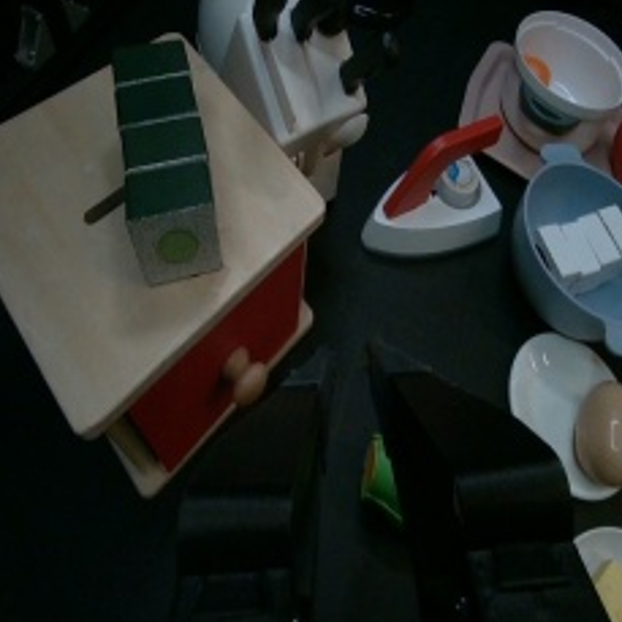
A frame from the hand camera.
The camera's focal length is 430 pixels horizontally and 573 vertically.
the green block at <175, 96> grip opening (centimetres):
1.8
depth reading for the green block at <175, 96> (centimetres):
21.0
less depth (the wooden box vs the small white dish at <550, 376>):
wooden box
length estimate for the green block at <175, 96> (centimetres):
3.4
